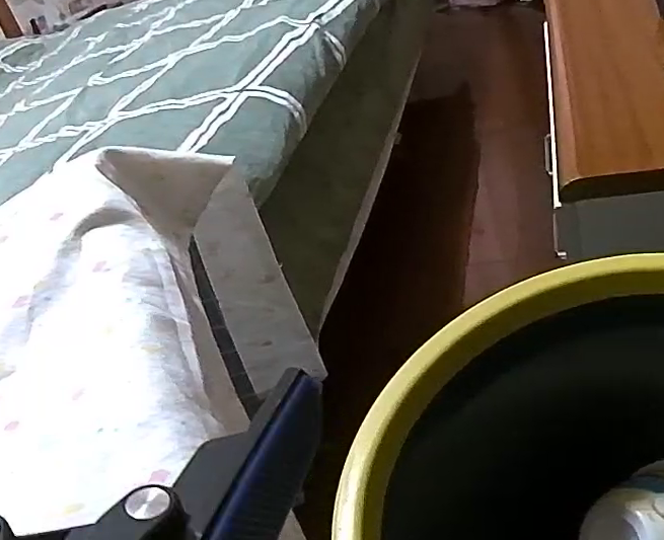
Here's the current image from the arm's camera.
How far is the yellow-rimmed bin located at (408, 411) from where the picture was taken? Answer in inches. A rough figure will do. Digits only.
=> 10
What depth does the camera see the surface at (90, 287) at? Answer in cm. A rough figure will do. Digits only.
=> 30
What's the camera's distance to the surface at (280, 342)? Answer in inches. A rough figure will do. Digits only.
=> 22
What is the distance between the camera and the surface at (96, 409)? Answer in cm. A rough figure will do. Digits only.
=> 24
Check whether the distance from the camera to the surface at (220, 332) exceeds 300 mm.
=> Yes
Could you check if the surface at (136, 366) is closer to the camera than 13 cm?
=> No
